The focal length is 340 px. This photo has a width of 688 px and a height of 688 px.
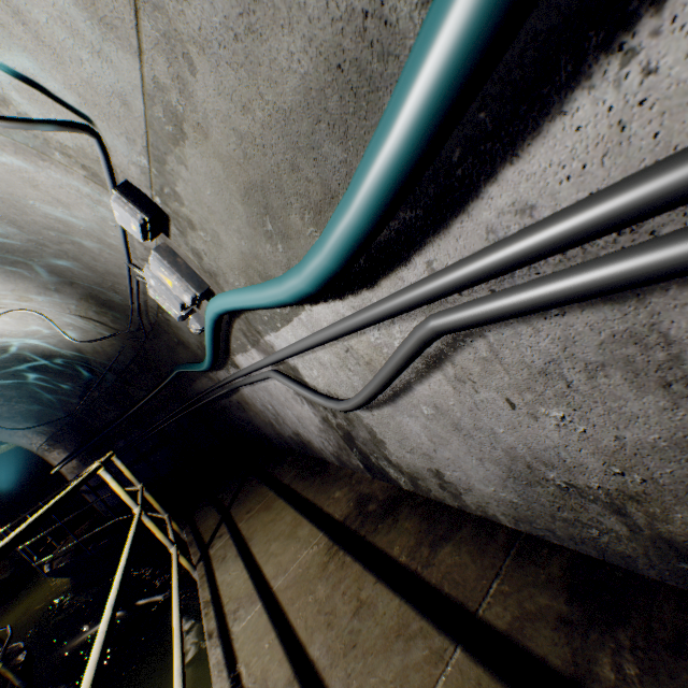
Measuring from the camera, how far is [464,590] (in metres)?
1.39

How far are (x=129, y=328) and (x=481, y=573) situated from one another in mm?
4638

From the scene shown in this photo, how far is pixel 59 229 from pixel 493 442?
11.8 feet

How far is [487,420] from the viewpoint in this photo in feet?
3.83

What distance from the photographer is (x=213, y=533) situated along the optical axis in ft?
11.3

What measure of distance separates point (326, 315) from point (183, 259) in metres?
1.36

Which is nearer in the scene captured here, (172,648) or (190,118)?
(190,118)

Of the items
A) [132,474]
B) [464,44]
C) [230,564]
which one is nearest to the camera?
[464,44]

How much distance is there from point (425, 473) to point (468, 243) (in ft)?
4.49

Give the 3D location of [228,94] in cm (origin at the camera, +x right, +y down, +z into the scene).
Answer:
(-34, -73, 100)

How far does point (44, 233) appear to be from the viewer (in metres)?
3.01

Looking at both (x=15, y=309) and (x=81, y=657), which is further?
(x=81, y=657)

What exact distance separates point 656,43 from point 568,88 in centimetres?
10

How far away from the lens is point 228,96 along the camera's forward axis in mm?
1010

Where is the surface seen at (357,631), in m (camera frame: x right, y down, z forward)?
(0.06, 1.28, 1.53)

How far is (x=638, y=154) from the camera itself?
1.68ft

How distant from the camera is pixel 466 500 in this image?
65.3 inches

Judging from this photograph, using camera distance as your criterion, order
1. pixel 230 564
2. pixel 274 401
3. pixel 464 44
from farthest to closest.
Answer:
pixel 274 401, pixel 230 564, pixel 464 44

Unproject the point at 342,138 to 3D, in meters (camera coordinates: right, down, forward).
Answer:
(0.00, -0.51, 0.85)

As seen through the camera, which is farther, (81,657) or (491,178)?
(81,657)

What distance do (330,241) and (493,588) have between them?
1422 millimetres

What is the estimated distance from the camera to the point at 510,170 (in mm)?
644

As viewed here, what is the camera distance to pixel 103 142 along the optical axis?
163 cm
